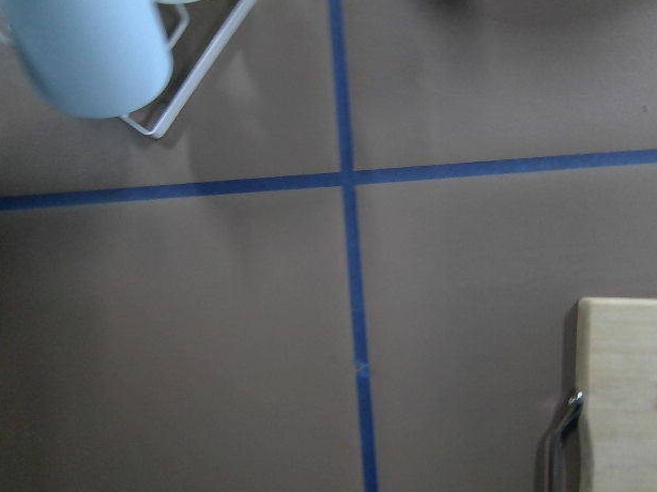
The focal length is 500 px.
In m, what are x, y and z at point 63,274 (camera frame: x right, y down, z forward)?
(-0.189, 0.020, 0.356)

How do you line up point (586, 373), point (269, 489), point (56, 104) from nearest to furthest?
point (56, 104)
point (586, 373)
point (269, 489)

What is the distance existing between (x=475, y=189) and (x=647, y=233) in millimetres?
120

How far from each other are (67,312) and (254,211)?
0.15 metres

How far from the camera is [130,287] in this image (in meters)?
0.35

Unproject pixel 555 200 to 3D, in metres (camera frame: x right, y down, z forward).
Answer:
(0.155, -0.031, 0.339)

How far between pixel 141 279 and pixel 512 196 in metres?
0.26

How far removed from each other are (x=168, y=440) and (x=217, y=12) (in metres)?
0.30

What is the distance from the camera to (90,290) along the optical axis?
1.164ft

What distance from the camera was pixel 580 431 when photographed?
0.33 meters

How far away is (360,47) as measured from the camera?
346 millimetres

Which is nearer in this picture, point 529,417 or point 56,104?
point 56,104

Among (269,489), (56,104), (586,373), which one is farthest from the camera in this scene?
(269,489)

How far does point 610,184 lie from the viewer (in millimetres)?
337

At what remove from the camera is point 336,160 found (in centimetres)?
34.6

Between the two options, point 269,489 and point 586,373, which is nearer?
point 586,373

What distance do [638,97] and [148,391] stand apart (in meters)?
0.40

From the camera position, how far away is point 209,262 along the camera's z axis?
351mm

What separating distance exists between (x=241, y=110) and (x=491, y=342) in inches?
9.32

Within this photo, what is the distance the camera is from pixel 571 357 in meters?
0.34

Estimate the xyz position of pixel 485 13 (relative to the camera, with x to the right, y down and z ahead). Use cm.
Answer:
(10.7, -15.9, 34.1)

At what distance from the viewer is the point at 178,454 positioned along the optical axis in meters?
0.35
